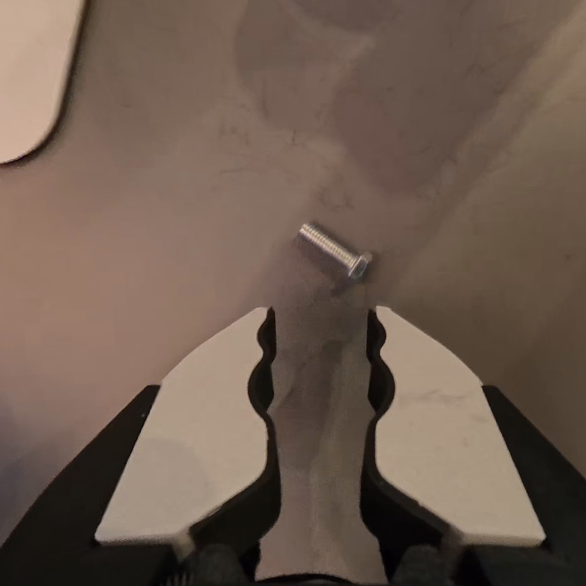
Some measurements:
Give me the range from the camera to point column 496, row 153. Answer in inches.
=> 6.3 in
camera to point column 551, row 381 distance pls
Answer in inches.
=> 6.6 in
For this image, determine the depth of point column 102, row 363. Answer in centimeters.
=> 16.9 cm
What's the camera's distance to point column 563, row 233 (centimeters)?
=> 16.2 cm
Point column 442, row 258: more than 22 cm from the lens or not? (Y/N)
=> N
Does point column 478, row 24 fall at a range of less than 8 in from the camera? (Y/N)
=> Y
